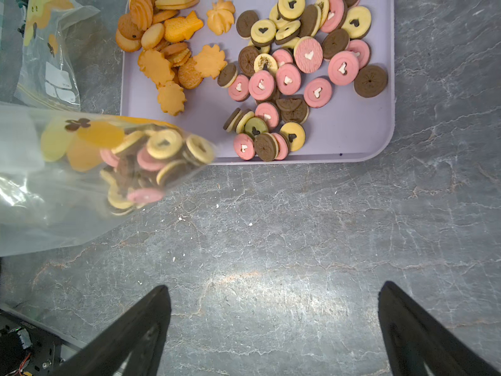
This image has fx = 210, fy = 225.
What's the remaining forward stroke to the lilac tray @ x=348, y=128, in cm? About 17.0 centimeters.
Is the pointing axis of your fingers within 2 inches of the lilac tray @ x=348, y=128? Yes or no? No.
